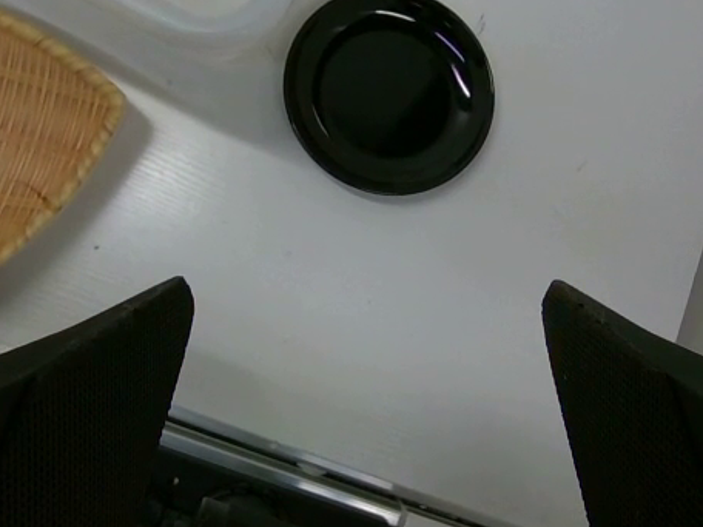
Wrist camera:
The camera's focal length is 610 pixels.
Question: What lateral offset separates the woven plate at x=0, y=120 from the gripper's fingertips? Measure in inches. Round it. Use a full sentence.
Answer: The side-to-side move that centers the gripper on the woven plate is 9 in to the left.

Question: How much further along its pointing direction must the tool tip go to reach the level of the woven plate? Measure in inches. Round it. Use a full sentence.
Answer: Along where the gripper points, the separation between its tips and the woven plate is 8 in.

